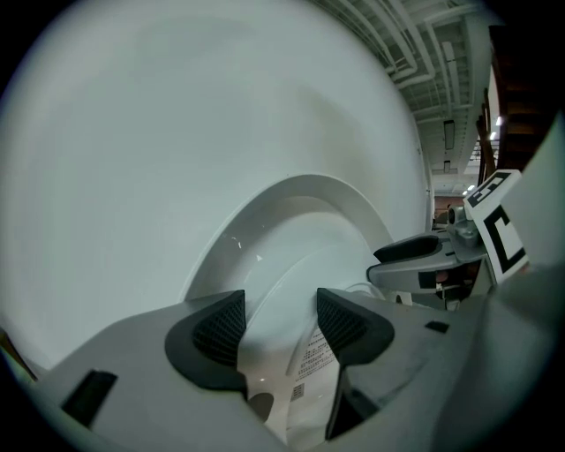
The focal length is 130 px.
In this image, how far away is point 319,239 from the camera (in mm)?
179

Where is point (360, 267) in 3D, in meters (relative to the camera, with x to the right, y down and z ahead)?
(0.083, 0.043, 0.124)

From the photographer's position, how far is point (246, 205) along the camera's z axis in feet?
0.318

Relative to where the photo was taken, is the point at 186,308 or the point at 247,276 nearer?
the point at 186,308

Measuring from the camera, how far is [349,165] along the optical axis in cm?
27.6

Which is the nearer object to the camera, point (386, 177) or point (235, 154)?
point (235, 154)

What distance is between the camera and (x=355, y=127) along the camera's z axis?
303 mm

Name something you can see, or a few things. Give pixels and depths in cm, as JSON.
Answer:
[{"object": "toilet seat", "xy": [287, 282], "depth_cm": 9.4}]

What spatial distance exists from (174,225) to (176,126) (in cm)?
12.8

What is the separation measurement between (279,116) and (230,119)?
0.280 feet

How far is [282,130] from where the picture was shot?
0.629 feet

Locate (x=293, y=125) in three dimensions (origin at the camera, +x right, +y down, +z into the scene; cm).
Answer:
(2.2, -17.6, 20.3)

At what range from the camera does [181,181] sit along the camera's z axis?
0.407 ft

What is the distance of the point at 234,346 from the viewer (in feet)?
0.218

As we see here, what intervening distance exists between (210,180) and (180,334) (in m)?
0.147

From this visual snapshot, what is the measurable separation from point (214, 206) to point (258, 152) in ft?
0.313

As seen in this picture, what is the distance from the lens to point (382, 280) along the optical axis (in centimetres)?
11.7

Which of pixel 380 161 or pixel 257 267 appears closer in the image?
pixel 257 267
